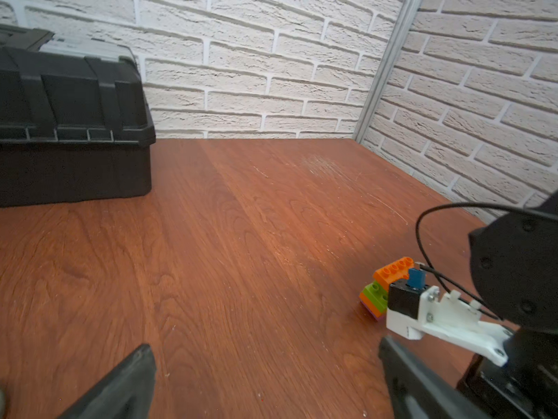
So how far away from us is the toy blocks at column 381, row 290 in this picture?
A) 43.9 centimeters B) 12.9 centimeters C) 29.2 centimeters D) 19.4 centimeters
C

Could you estimate how far point column 522, row 294 is from the camera?
A) 13.6 centimeters B) 24.2 centimeters C) 4.3 centimeters D) 7.7 centimeters
A

please estimate depth for point column 297, row 271
A) 23.2 centimeters B) 33.9 centimeters
B

Point column 420, row 114: how much farther than point column 479, row 247?
A) 20.9 centimeters B) 35.2 centimeters C) 100.1 centimeters D) 59.4 centimeters
D

Checking: how far is point column 120, row 83 from the toy blocks at column 381, row 290?
A) 26.3 centimeters B) 16.9 centimeters C) 40.9 centimeters
C

how far is it point column 105, row 240 to point column 479, row 247
A) 80.7 centimeters B) 56.5 centimeters C) 39.5 centimeters
C

